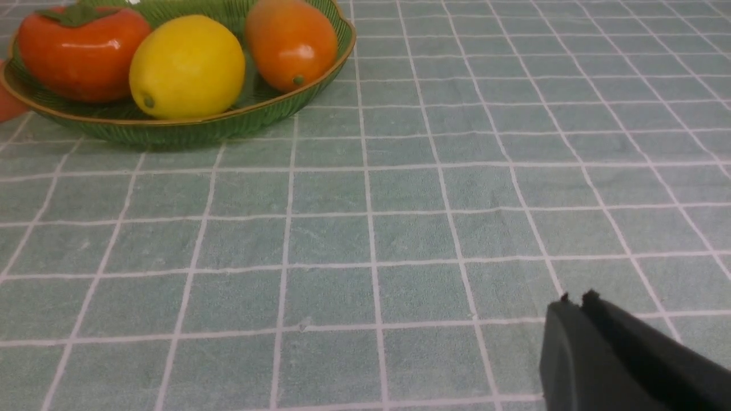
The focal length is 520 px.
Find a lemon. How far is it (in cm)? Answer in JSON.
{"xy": [189, 61], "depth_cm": 33.4}
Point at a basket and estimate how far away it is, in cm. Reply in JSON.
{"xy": [115, 121], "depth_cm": 31.6}
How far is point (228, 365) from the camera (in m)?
0.237
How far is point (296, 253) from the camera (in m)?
0.287
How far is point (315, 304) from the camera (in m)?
0.262
